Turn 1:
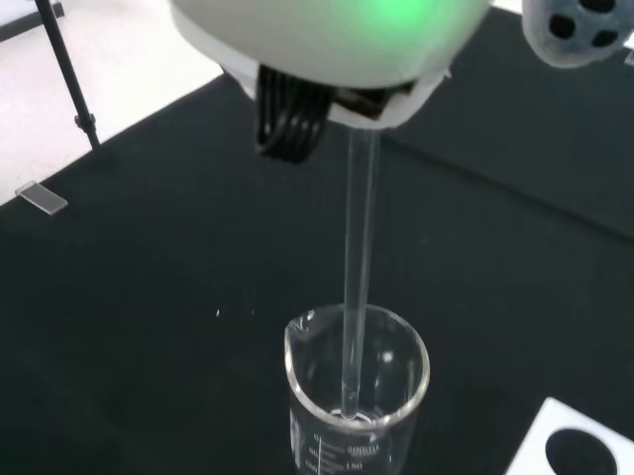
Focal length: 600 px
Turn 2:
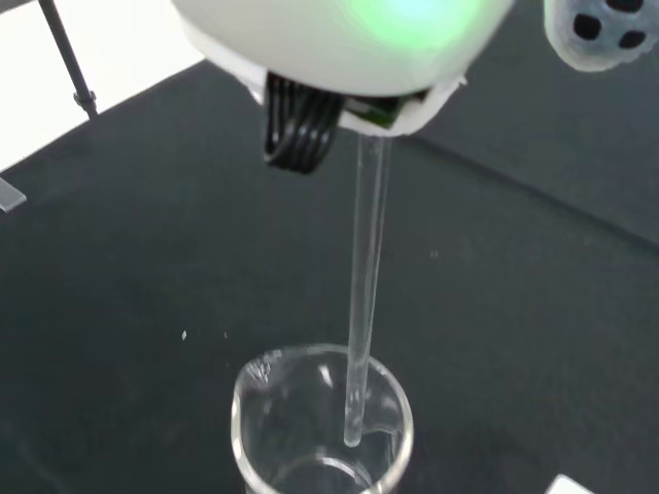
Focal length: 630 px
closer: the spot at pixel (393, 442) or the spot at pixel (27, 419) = The spot at pixel (393, 442)
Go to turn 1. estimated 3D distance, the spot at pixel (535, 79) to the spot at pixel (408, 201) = 10 inches
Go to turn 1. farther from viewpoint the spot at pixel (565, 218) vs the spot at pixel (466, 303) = The spot at pixel (565, 218)
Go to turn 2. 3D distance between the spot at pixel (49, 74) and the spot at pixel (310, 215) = 61 inches
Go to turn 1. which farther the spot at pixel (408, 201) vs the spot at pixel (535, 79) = The spot at pixel (535, 79)
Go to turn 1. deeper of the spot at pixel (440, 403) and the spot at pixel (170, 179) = The spot at pixel (170, 179)
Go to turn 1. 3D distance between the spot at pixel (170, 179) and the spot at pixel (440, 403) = 12 inches
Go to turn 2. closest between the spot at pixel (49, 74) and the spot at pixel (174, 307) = The spot at pixel (174, 307)
